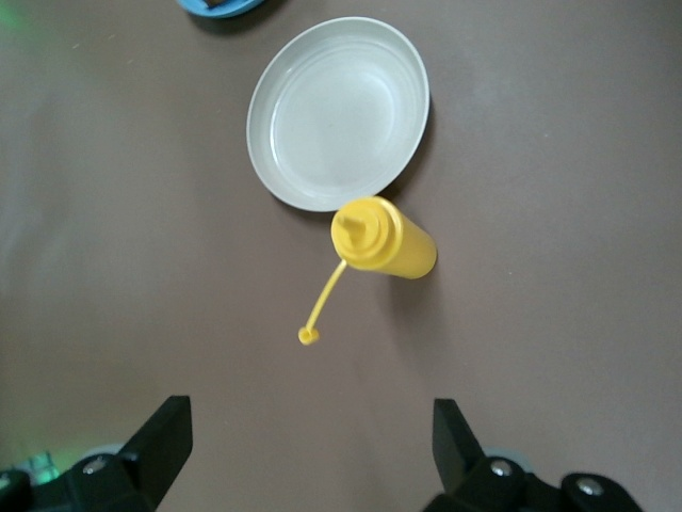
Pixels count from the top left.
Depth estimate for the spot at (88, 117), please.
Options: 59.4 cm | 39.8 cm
59.4 cm
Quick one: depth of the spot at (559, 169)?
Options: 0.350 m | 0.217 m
0.350 m
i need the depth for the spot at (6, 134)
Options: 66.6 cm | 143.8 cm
66.6 cm
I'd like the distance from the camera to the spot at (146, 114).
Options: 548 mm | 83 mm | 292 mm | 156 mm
548 mm
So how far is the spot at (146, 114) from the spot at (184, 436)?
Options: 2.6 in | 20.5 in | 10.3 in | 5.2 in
20.5 in
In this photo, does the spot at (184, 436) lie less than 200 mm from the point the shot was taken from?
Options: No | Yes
Yes
